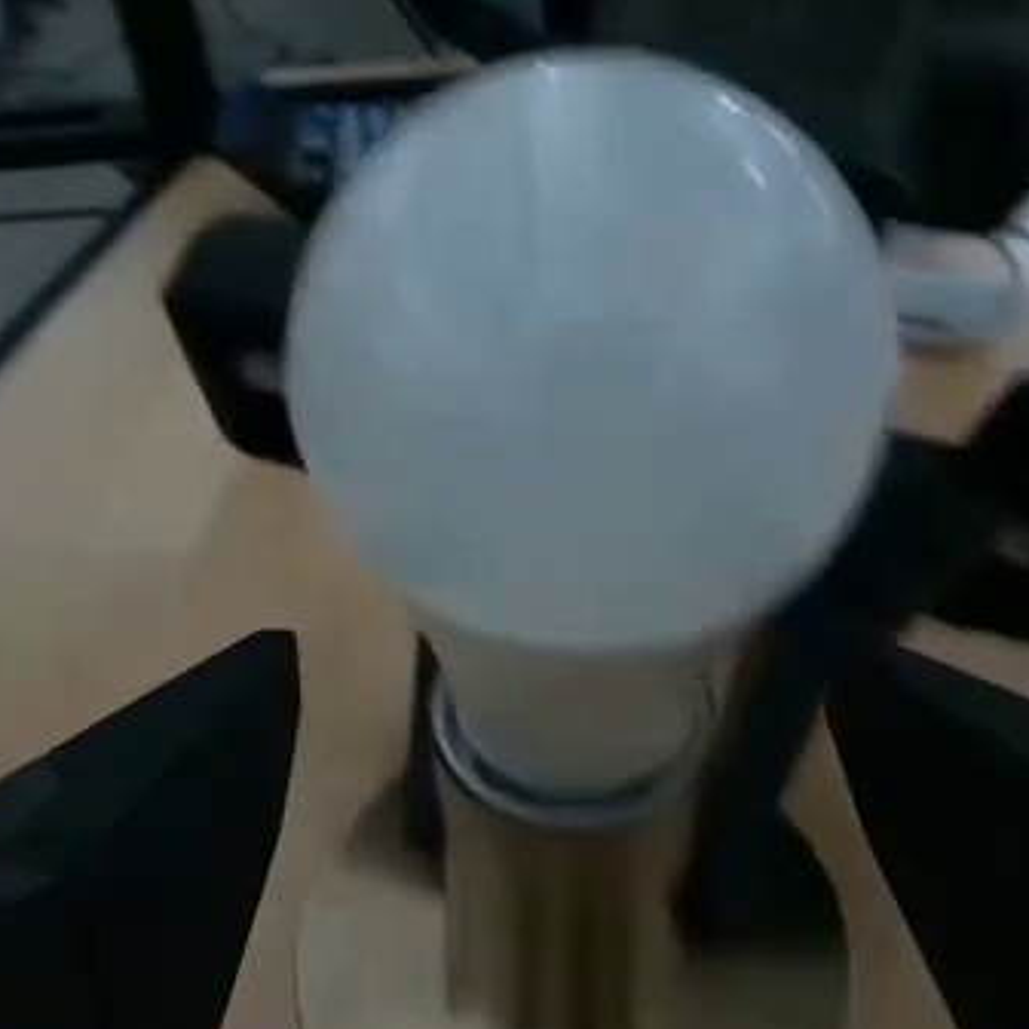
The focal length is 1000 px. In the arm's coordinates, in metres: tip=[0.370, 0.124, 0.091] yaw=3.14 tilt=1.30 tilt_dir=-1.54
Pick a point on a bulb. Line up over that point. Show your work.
Bulb: pixel (595, 375)
Spot straight below the gripper: (564, 806)
Gap right in the image ≈ 0.004 m
Gap up in the image ≈ -0.006 m (measured parallel to the ground, though from here the point appears above the landing spot)
Image right, in the arm's axes = (cos(yaw), sin(yaw)) = (cos(3.14), sin(3.14)) = (-1.000, 0.002)
Image up, in the arm's axes = (-sin(yaw), cos(yaw)) = (-0.002, -1.000)
Move = gap right · image right + gap up · image up = 0.004 · (-1.000, 0.002) + (-0.006) · (-0.002, -1.000) = (-0.004, 0.006) m
New position = tip + move = (0.370, 0.124) + (-0.004, 0.006) = (0.366, 0.130) m
Length of the move = √((-0.004)² + 0.006²) = 0.007 m
Already lined up (within 0.02 m)? 0.007 < 0.02, so yes
